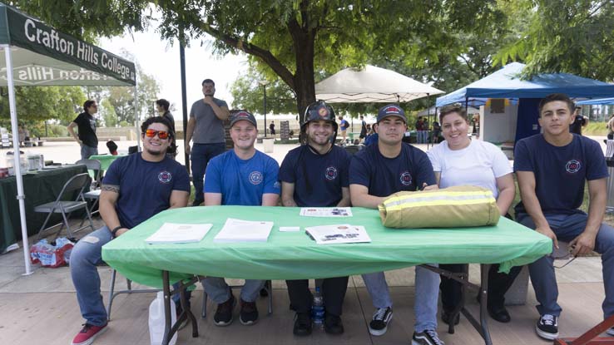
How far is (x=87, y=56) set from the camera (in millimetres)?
5062

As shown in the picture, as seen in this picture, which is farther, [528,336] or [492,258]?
[528,336]

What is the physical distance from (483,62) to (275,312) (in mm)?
27259

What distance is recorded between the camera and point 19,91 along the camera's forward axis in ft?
81.7

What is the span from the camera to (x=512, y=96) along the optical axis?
8648 mm

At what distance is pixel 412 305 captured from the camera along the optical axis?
3252 millimetres

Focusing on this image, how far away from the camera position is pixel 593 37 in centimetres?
612

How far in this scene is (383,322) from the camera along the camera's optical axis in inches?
109

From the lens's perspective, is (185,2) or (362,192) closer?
(362,192)

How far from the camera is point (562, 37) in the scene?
20.9 ft

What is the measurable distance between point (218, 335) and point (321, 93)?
266 inches

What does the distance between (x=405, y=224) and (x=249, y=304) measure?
1460mm

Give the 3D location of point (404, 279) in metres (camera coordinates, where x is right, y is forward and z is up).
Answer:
(0.95, 3.82, -1.04)

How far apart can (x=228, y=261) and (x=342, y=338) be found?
123 centimetres

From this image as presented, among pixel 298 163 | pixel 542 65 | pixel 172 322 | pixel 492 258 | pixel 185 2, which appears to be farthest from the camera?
pixel 542 65

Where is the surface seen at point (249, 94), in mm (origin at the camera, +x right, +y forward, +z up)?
(-4460, 30297, 6032)

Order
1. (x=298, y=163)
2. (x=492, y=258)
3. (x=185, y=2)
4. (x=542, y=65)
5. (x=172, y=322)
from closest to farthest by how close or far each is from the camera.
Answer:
(x=492, y=258), (x=172, y=322), (x=298, y=163), (x=185, y=2), (x=542, y=65)

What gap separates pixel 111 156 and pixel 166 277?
5.53 metres

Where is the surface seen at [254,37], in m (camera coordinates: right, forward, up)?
(-0.94, 7.00, 2.40)

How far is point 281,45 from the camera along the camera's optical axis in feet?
24.2

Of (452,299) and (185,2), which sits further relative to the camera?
(185,2)

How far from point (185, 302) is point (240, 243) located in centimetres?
99

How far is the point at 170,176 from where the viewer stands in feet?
10.3
